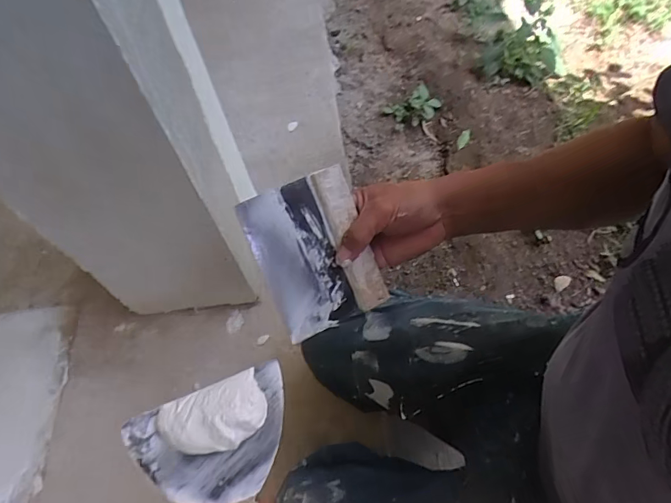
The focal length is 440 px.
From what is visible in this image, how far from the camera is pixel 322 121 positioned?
1.034m

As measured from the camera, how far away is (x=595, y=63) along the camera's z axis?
1.291m

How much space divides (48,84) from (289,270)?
0.296 metres

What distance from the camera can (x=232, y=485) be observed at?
0.355 meters

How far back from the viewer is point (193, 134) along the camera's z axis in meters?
0.547

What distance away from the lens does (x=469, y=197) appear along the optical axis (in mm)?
429

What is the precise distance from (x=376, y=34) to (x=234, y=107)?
70.2 cm

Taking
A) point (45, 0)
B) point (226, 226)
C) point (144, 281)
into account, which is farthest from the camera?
point (144, 281)

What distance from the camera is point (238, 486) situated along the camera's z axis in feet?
1.164

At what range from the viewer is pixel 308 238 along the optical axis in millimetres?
424

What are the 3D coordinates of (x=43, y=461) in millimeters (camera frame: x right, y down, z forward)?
(-470, 338, 683)

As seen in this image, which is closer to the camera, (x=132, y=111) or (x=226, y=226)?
(x=132, y=111)

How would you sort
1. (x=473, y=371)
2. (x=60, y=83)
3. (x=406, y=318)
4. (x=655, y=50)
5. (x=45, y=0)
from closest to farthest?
(x=45, y=0), (x=60, y=83), (x=473, y=371), (x=406, y=318), (x=655, y=50)

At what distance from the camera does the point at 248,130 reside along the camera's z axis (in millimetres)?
1031

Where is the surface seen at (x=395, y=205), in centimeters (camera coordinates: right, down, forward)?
(5.6, -4.3, 41.2)

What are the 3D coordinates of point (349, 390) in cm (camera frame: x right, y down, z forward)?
(1.9, 19.7, 62.0)

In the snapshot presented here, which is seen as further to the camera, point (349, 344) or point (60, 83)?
point (349, 344)

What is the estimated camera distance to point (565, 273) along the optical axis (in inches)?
40.23

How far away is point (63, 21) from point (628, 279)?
0.480 m

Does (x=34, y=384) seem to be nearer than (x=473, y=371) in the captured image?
No

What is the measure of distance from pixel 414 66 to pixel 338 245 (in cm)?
113.9

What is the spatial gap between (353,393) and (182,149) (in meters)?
0.400

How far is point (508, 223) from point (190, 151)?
14.91 inches
